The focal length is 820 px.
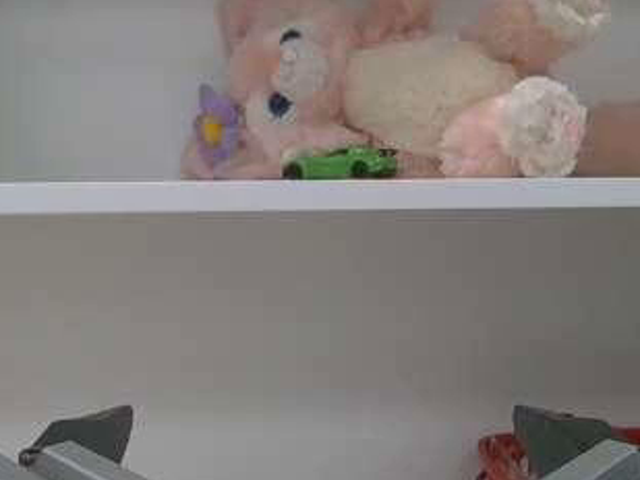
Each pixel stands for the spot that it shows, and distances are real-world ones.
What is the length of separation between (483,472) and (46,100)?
50.6 cm

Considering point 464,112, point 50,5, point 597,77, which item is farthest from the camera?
point 597,77

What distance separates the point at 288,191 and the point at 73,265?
302 mm

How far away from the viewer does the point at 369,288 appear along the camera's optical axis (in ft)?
2.420

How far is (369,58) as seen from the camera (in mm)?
623

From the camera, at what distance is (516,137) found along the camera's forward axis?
1.689 ft

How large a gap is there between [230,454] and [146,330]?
0.136 meters

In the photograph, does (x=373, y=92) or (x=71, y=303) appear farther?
(x=71, y=303)

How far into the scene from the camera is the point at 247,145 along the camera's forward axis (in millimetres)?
650

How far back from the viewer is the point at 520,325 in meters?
0.756

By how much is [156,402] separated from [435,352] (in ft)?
0.840

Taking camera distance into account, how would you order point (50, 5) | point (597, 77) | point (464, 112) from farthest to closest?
point (597, 77), point (50, 5), point (464, 112)

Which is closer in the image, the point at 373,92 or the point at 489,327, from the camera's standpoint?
the point at 373,92

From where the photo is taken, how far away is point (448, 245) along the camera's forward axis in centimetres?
74.4

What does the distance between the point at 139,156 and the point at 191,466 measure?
28.2cm

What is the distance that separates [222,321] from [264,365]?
54mm

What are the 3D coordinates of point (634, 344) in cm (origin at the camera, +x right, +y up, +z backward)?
(29.2, -9.7, -77.0)

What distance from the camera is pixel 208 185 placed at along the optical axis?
481 millimetres

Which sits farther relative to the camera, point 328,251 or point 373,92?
point 328,251

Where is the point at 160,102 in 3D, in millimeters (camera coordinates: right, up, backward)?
(-140, 120, -707)

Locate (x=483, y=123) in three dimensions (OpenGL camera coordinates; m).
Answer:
(0.110, 0.079, -0.554)

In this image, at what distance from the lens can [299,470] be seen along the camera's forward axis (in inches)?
29.16

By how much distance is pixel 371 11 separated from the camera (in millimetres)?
659
